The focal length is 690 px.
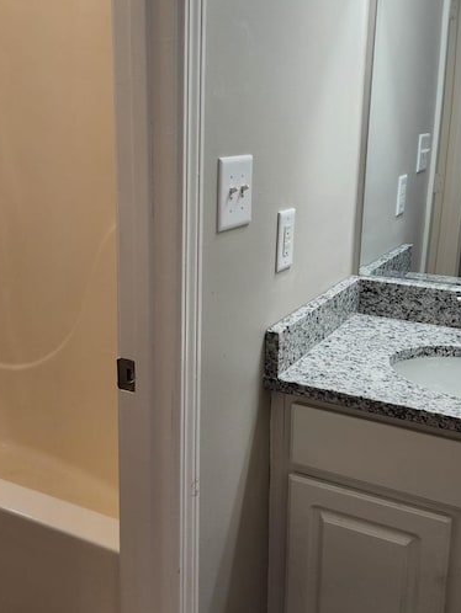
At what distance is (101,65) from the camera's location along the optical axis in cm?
202

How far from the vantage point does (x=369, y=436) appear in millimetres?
1392

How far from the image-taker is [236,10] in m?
1.11

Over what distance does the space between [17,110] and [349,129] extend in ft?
3.74

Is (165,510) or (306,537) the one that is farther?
(306,537)

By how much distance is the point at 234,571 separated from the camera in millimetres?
1449

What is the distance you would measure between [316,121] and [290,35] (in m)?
0.23

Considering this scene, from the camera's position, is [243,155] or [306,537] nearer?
[243,155]

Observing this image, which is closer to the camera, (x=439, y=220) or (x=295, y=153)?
(x=295, y=153)

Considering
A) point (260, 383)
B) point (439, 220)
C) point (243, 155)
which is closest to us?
point (243, 155)

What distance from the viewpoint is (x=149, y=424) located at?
3.82ft

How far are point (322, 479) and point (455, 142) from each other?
2.95 ft

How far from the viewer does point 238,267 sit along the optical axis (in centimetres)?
126

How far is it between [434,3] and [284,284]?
2.78 ft

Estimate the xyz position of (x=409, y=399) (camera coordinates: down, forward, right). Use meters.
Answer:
(0.18, 1.35, 0.34)

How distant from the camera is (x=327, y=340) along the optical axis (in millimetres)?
1659

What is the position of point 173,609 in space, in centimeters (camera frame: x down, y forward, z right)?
(53, 126, -10)

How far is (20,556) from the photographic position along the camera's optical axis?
1.66 meters

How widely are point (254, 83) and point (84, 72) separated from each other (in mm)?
1032

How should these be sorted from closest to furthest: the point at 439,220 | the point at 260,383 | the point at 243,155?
the point at 243,155 → the point at 260,383 → the point at 439,220

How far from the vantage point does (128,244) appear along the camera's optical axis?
3.53 ft

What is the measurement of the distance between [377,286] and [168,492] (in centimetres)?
89

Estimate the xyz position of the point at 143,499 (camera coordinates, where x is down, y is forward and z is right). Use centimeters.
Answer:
(33, 122, -15)
